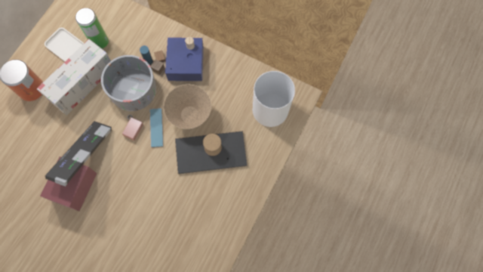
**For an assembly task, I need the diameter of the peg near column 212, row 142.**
Roughly 45 mm.

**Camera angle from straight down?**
Roughly 18°.

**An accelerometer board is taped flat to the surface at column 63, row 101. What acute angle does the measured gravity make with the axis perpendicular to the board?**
Roughly 89°.

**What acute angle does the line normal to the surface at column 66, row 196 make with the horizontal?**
Roughly 90°.

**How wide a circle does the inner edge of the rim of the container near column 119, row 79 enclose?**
Roughly 126 mm.

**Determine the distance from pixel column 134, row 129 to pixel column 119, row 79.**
Roughly 163 mm.

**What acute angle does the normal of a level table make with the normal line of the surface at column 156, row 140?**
Roughly 0°.

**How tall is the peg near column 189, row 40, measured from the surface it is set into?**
Roughly 29 mm.

